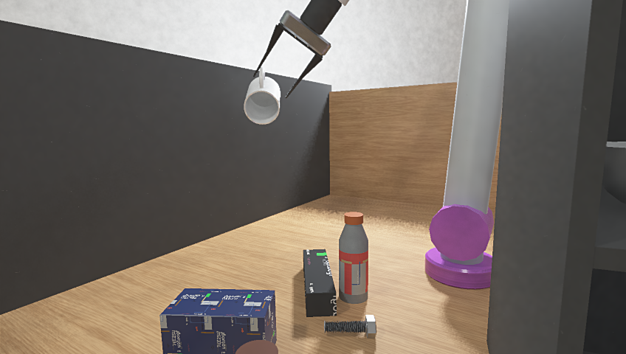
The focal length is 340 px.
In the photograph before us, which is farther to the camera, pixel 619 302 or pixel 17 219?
pixel 17 219

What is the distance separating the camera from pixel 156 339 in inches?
17.75

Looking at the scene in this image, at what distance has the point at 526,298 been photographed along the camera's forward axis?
0.806ft

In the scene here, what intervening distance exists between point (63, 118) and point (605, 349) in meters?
0.836

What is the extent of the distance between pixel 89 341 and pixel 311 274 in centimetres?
31.8

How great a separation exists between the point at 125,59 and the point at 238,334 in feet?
1.842

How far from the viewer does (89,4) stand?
2087 millimetres

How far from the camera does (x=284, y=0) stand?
2.552m

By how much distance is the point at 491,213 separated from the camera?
2.037 ft

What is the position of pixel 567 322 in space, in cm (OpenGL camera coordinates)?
(13.2, -7.6, -17.6)

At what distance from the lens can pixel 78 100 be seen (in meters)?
0.588

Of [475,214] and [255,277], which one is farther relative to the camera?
[255,277]

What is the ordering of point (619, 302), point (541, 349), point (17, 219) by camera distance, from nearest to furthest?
1. point (541, 349)
2. point (619, 302)
3. point (17, 219)

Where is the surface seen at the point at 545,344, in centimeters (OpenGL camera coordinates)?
(13.7, -9.8, -19.9)

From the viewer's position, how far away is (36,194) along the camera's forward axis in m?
0.546

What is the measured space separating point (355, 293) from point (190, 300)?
9.79 inches

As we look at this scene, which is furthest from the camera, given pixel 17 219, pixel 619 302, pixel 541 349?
pixel 17 219

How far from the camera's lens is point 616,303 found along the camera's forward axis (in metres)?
0.380

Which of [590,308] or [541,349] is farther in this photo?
[590,308]

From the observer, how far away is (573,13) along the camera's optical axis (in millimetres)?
176

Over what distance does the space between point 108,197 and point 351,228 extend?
0.464 metres

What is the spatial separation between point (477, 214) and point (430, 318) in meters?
0.187

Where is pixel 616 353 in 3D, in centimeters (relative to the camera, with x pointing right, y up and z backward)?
(34.7, -20.3, -38.7)
